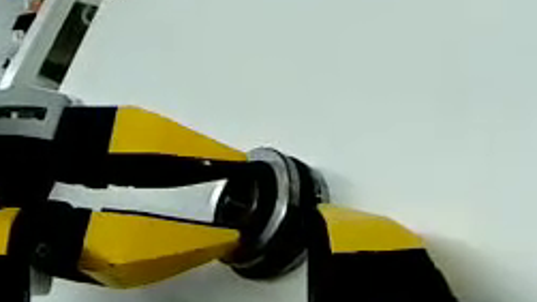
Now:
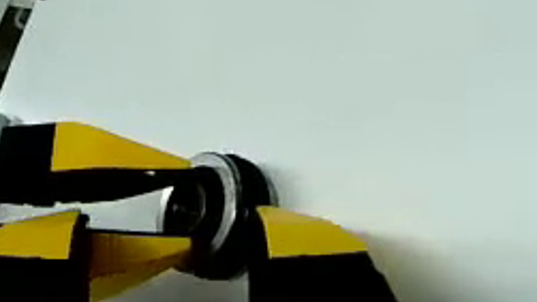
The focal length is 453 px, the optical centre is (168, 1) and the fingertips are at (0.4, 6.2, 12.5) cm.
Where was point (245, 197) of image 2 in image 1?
[301, 194]
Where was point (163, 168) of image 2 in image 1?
[220, 159]
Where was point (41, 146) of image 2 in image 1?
[101, 128]
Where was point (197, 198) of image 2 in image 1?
[250, 191]
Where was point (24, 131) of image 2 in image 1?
[85, 112]
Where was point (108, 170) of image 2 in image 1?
[165, 156]
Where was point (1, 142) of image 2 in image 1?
[61, 121]
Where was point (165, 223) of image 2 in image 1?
[216, 214]
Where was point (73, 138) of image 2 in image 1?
[134, 122]
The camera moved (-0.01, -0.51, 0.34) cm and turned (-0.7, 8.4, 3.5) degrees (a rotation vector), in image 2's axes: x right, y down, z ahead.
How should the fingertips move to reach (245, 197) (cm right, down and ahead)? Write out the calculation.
Same point in image 1: (301, 194)
Lens distortion: large, but it has little effect on this depth
Without the rotation = (301, 194) rotated by (0.7, -8.4, -3.5) degrees = (242, 175)
Shift in y = 175 - 197 = -22 px
Pixels from centre = 175 - 1 = 174 px
Depth = (focal length * move down - pixels from centre * move ahead) / shift = (453 * (-0.51) - 174 * 0.34) / (-22) = (-231.03 - 59.16) / (-22) = -290.19 / (-22) = 13.2 cm
Right of the camera ≈ 2.4 cm
Down from the camera ≈ 6.2 cm
Offset = (right, down, depth) - fingertips = (2.4, 6.2, 13.2) - (0.4, 6.2, 12.5) = (2.0, 0.0, 0.7) cm
Between the fingers? maybe
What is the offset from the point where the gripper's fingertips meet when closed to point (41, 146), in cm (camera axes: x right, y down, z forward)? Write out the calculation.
Same point in image 1: (101, 128)
Lens distortion: too large to triangulate
Depth ≈ 14.8 cm
Right of the camera ≈ -4.4 cm
Down from the camera ≈ 5.1 cm
Offset = (right, down, depth) - fingertips = (-4.4, 5.1, 14.8) - (0.4, 6.2, 12.5) = (-4.8, -1.1, 2.3) cm
Between the fingers? no
